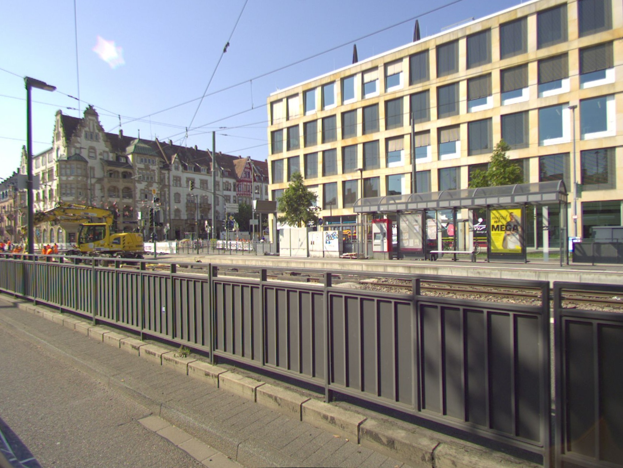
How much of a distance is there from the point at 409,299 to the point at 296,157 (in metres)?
39.8

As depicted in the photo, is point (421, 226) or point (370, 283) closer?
point (370, 283)

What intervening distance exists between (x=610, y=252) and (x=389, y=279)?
7.82 meters

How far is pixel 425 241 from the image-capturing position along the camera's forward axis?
18.0 m

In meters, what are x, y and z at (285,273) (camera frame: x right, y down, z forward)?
(-1.08, 1.61, 16.37)

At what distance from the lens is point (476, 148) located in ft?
112

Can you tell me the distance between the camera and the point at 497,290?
36.6ft

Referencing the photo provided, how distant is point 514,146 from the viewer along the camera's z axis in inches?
1269

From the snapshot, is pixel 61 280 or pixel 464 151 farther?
pixel 464 151

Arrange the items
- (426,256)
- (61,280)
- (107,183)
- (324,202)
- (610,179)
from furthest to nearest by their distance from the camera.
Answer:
(107,183), (324,202), (610,179), (426,256), (61,280)

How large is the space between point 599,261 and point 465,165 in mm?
21832

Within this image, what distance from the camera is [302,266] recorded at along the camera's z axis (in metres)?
17.1

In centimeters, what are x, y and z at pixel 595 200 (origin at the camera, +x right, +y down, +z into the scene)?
(2076, -237, 2875)

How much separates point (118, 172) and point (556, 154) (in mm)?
69648

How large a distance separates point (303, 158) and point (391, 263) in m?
32.6

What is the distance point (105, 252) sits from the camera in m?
26.0

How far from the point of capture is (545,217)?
15.0 meters

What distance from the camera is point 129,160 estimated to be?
247 feet

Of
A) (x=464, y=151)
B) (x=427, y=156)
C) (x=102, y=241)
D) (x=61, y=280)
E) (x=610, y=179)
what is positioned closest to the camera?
(x=61, y=280)

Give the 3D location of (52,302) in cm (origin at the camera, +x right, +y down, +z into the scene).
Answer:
(-453, 115, 670)

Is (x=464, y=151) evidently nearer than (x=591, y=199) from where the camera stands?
No

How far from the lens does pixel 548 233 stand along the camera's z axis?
14.9m

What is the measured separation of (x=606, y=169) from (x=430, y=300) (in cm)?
2725
